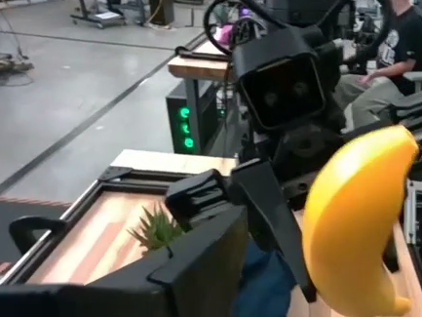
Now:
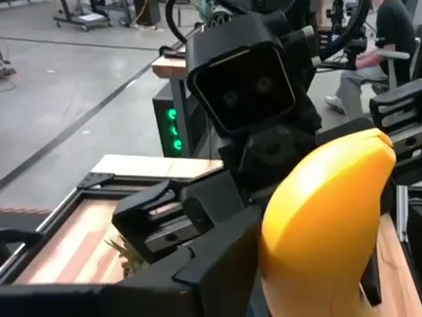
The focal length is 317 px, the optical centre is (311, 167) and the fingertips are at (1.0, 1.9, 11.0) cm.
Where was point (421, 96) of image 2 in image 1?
out of view
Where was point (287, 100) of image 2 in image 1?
[317, 103]
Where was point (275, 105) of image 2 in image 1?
[307, 107]
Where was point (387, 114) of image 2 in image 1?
[404, 117]
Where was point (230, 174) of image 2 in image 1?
[269, 164]
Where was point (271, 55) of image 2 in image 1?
[308, 63]
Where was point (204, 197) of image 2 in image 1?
[245, 183]
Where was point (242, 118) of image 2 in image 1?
[278, 117]
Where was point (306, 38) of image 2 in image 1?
[337, 49]
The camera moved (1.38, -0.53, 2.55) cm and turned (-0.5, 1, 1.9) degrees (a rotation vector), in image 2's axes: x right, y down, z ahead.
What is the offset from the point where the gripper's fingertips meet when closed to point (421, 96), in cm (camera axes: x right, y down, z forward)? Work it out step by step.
Same point in image 1: out of view, so can't triangulate
Estimated depth: about 17.3 cm
Right of the camera = (x - centre x) * depth / focal length = (421 - 311) * 17.3 / 317 = 6.0 cm
Down from the camera = (y - centre y) * depth / focal length = (96 - 167) * 17.3 / 317 = -3.9 cm
From the fingertips = (right, down, depth) - fingertips = (6.0, -3.9, 17.3) - (1.0, 1.9, 11.0) = (5.0, -5.8, 6.3) cm
Between the fingers? no
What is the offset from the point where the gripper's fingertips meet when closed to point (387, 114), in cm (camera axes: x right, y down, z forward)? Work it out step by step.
Same point in image 1: (404, 117)
Lens distortion: small, but there's too little parallax to triangulate reliably
Estimated depth: about 17.6 cm
Right of the camera = (x - centre x) * depth / focal length = (387 - 311) * 17.6 / 317 = 4.2 cm
Down from the camera = (y - centre y) * depth / focal length = (114 - 167) * 17.6 / 317 = -2.9 cm
From the fingertips = (right, down, depth) - fingertips = (4.2, -2.9, 17.6) - (1.0, 1.9, 11.0) = (3.2, -4.8, 6.6) cm
Between the fingers? no
